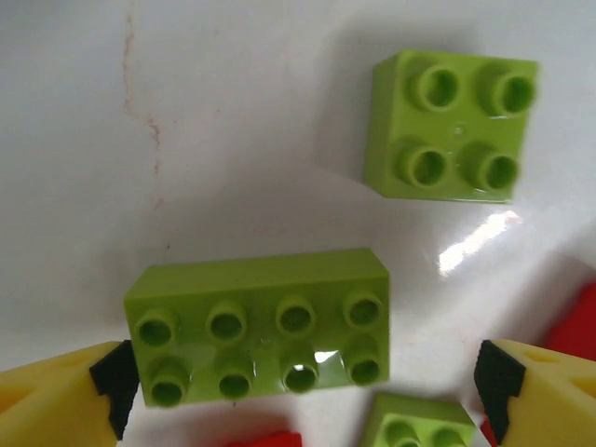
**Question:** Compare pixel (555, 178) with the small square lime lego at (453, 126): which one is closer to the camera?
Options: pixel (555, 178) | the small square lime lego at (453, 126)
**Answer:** the small square lime lego at (453, 126)

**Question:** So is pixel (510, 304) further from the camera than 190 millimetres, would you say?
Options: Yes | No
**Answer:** No

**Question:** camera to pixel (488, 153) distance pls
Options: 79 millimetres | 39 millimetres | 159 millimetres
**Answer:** 79 millimetres

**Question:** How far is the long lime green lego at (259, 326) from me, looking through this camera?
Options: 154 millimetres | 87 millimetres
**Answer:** 87 millimetres

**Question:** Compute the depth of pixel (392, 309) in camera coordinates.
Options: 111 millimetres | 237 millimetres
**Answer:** 111 millimetres

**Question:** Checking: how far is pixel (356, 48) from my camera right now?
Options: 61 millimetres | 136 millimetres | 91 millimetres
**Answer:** 91 millimetres

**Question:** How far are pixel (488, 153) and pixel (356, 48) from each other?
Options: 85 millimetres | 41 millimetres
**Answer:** 41 millimetres

